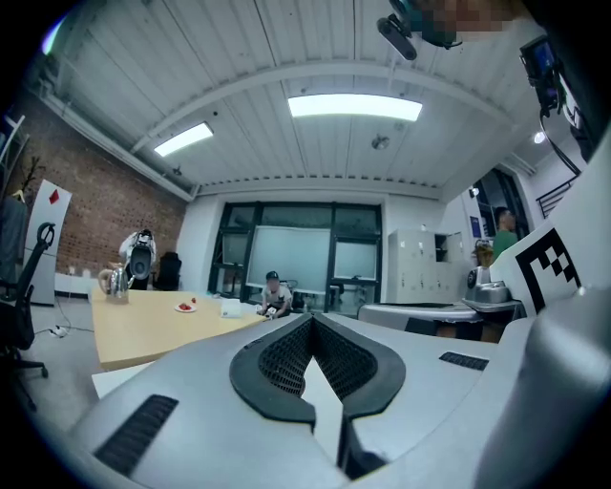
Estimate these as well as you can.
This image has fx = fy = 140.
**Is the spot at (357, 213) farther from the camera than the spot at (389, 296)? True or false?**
True.

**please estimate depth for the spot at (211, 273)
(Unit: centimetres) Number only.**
276

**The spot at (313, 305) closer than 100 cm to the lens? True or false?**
False.

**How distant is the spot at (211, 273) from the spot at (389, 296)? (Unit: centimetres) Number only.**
340

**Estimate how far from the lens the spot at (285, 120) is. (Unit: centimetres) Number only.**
145

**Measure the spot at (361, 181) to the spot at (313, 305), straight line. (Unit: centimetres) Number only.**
236

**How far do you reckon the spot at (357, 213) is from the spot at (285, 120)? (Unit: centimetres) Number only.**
203

